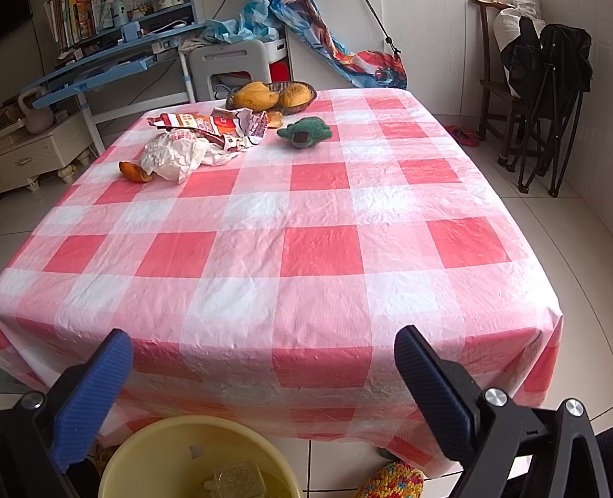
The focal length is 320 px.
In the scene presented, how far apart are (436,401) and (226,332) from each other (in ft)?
0.429

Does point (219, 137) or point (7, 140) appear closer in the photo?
point (219, 137)

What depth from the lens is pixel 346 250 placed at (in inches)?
8.96

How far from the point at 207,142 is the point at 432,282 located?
26.0 centimetres

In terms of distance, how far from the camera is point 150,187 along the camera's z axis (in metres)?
0.321

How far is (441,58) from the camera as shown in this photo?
3.749ft

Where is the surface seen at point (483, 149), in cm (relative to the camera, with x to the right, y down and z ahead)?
(81.6, -43.6, 125.4)

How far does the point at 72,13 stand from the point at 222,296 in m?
1.665

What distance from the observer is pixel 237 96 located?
0.439m

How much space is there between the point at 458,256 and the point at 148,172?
1.004 ft

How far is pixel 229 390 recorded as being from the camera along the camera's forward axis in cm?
21.2

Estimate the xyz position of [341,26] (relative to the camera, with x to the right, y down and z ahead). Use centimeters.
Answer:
(16.8, -86.9, 105.2)

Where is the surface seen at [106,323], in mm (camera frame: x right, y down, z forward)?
(-134, 52, 184)

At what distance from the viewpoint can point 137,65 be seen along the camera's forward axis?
33.18 inches

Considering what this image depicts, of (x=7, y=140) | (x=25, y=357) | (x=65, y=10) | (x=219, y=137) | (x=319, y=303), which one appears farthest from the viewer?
(x=7, y=140)

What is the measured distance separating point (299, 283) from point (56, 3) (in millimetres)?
1722

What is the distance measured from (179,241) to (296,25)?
1.141m

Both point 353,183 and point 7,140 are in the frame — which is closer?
point 353,183

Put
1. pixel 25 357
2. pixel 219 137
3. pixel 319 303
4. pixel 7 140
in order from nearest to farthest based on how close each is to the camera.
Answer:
pixel 319 303 → pixel 25 357 → pixel 219 137 → pixel 7 140

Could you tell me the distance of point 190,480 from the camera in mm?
372

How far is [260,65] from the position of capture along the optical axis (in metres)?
1.087

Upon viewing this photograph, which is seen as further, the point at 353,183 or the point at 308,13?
the point at 308,13

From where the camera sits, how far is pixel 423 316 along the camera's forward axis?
0.180 metres
